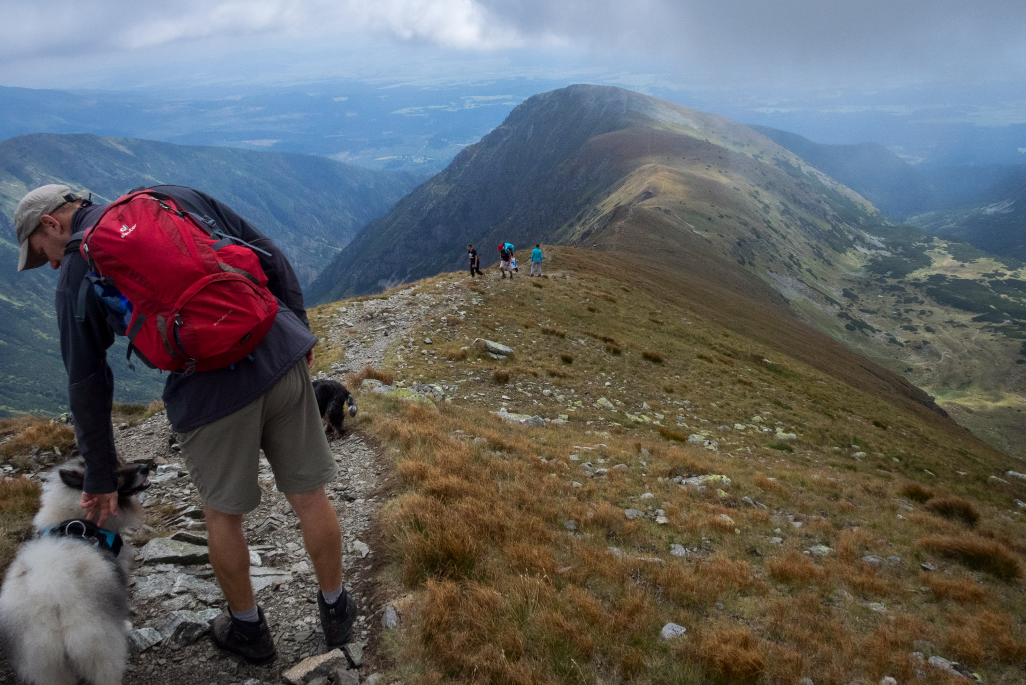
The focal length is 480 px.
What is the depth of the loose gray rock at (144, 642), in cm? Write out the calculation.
Edge pixels: (129, 651), (160, 633)
True size ~ 30.9 cm
Size in pixels = sqrt((160 - 129)**2 + (651 - 633)**2) = 36 px
Distance from the camera = focal length * true size / size in pixels = 480 * 30.9 / 36 = 412.0 cm
